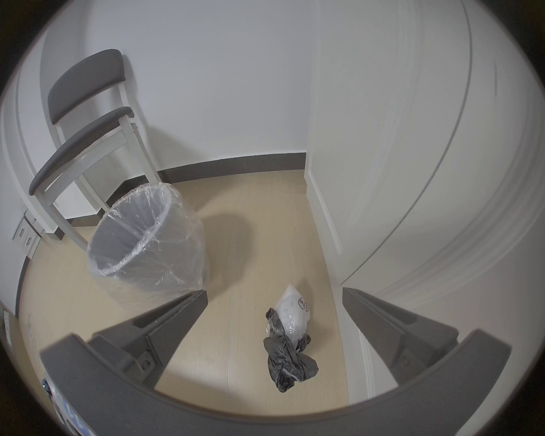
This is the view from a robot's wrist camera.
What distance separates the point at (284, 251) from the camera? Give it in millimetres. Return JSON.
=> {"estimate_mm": 428}
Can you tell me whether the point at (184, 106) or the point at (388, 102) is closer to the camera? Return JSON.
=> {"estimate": "point at (388, 102)"}
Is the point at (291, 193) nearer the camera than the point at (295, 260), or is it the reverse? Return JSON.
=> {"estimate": "point at (295, 260)"}
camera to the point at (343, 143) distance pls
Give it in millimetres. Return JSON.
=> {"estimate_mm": 213}
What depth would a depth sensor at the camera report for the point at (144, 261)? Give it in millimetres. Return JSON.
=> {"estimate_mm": 171}
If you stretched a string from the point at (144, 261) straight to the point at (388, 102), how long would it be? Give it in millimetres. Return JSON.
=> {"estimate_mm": 358}
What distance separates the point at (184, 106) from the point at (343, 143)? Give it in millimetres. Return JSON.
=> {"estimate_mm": 631}
